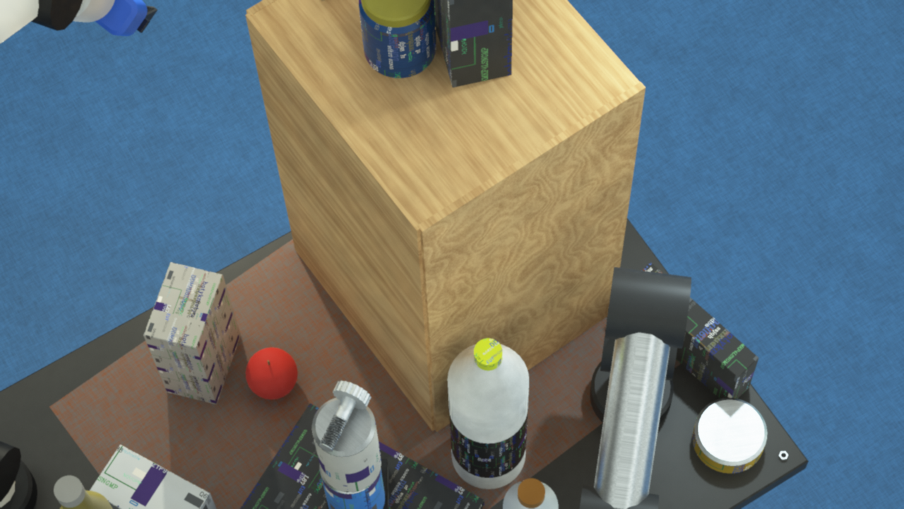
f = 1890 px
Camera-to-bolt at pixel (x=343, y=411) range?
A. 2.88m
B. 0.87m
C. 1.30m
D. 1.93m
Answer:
D
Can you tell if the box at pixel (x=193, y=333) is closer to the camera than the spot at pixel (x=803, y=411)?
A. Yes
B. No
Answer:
A
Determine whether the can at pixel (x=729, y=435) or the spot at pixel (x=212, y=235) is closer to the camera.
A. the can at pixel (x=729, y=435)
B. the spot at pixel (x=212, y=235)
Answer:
A
